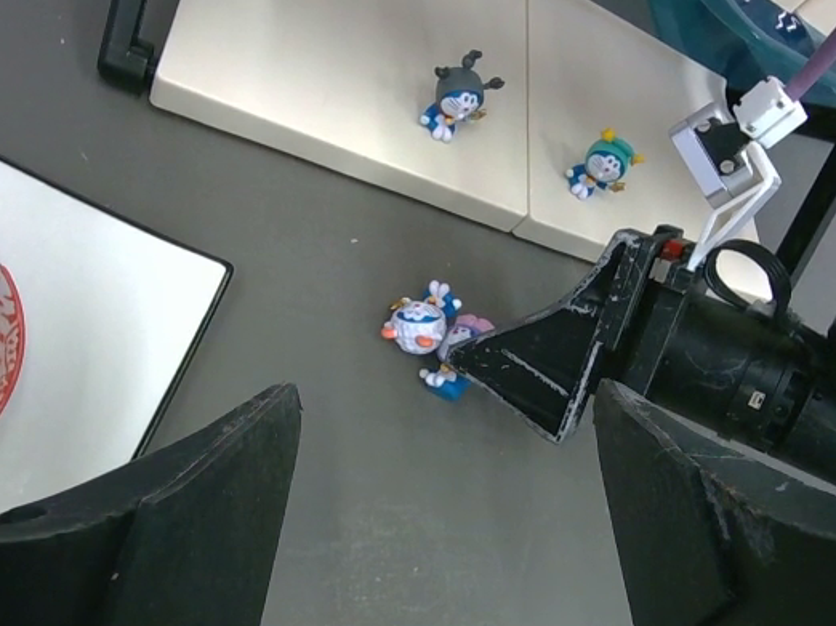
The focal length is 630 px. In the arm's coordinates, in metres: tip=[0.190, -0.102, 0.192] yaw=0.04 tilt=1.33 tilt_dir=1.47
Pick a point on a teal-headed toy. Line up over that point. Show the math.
Teal-headed toy: pixel (612, 156)
Going straight down, the gripper lands at: (260, 496)
Error right in the picture ≈ 0.184 m
Error up in the picture ≈ 0.221 m
Picture right, in the arm's axes = (cos(yaw), sin(yaw)) = (cos(0.04), sin(0.04)) = (0.999, 0.040)
Picture up, in the arm's axes = (-sin(yaw), cos(yaw)) = (-0.040, 0.999)
Move = error right · picture right + error up · picture up = 0.184 · (0.999, 0.040) + 0.221 · (-0.040, 0.999) = (0.175, 0.228) m
New position = tip + move = (0.190, -0.102) + (0.175, 0.228) = (0.365, 0.126) m
Length of the move = √(0.175² + 0.228²) = 0.287 m
Lined up to begin with (within 0.02 m)? 0.287 ≥ 0.02, so no
